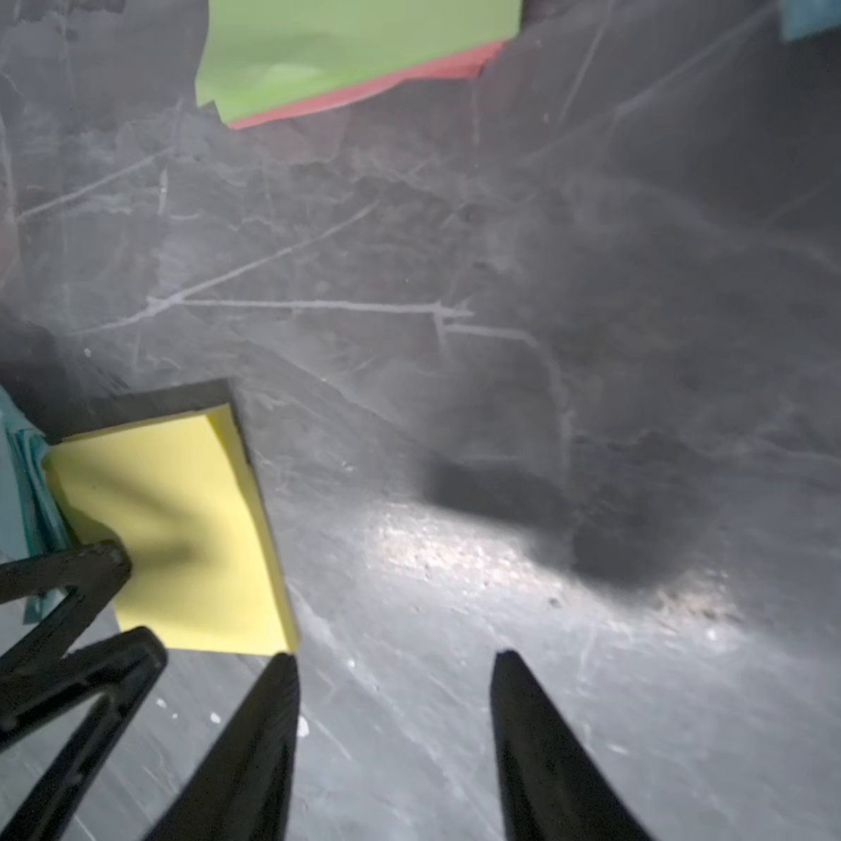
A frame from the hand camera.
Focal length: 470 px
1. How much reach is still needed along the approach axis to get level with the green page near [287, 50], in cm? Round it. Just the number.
6
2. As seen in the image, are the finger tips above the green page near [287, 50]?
no
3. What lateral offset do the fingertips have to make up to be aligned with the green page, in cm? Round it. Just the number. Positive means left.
+2
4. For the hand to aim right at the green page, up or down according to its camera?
up
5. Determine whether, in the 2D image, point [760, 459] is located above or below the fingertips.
above
